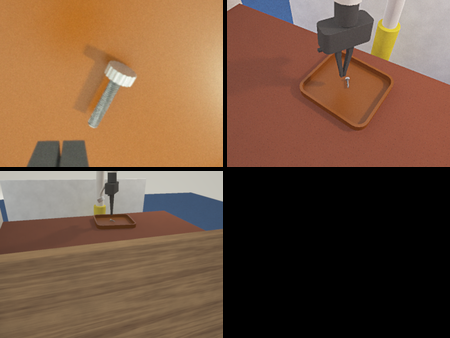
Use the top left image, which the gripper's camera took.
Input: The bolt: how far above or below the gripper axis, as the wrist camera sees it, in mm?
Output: up 12 mm
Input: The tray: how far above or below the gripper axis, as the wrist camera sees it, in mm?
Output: up 5 mm
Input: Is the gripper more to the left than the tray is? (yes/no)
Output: no
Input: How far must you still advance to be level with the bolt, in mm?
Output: 35 mm
